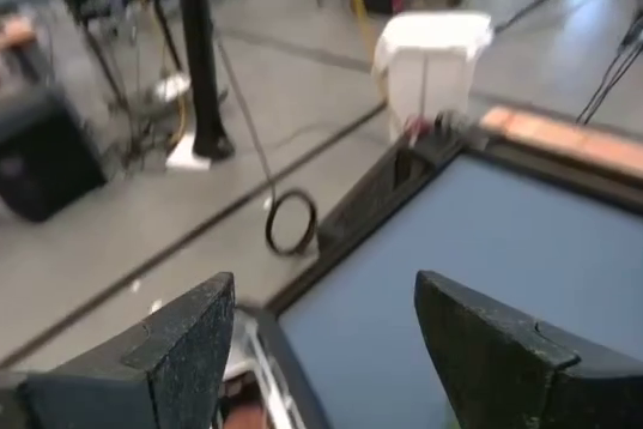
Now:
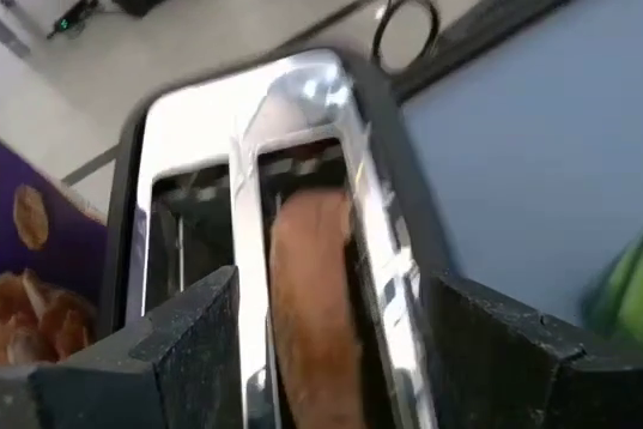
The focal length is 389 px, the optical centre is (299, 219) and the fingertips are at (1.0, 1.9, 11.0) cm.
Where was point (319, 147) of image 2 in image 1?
[241, 376]
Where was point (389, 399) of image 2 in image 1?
out of view
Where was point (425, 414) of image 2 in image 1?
out of view
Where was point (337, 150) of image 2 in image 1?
[252, 376]
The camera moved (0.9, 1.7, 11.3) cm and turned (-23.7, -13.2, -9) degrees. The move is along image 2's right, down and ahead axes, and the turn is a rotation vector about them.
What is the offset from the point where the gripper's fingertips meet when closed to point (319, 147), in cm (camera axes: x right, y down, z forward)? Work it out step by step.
Match in image 1: (241, 376)
Lens distortion: small
Without the rotation = (241, 376) rotated by (23.7, 13.2, 9) degrees = (323, 203)
Shift in y = 203 - 147 = 56 px
Pixels from centre = 203 - 219 = -16 px
Depth = (focal length * move down - pixels from centre * move ahead) / shift = (389 * 1.7 - (-16) * 11.3) / 56 = (661.3 - (-180.8)) / 56 = 842.1 / 56 = 15.0 cm
Right of the camera = (x - centre x) * depth / focal length = (319 - 299) * 15.0 / 389 = 0.8 cm
Down from the camera = (y - centre y) * depth / focal length = (147 - 219) * 15.0 / 389 = -2.8 cm
Offset = (right, down, depth) - fingertips = (0.8, -2.8, 15.0) - (1.0, 1.9, 11.0) = (-0.2, -4.7, 4.0) cm
If I closed now, would that point be between the fingertips? no
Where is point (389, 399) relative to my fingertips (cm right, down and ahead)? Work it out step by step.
Match in image 1: out of view, so can't triangulate
Depth by eye ~ 10.0 cm
Right of the camera = (x - centre x) * depth / focal length = (389 - 299) * 10.0 / 389 = 2.3 cm
Down from the camera = (y - centre y) * depth / focal length = (399 - 219) * 10.0 / 389 = 4.6 cm
Offset = (right, down, depth) - fingertips = (2.3, 4.6, 10.0) - (1.0, 1.9, 11.0) = (1.3, 2.7, -1.0) cm
If I closed now, would that point be between the fingertips? no
